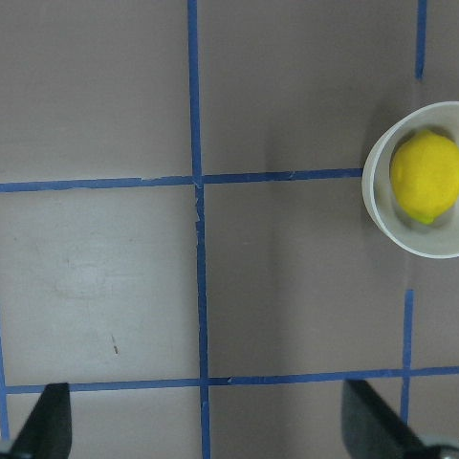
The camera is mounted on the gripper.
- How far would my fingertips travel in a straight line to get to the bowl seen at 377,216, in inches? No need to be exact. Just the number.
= 14
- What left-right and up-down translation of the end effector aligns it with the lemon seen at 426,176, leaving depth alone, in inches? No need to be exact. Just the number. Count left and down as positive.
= [-9, -3]
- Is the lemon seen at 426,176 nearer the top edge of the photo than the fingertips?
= yes
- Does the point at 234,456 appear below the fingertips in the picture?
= yes
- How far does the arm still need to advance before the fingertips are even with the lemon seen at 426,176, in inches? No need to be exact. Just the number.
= 11
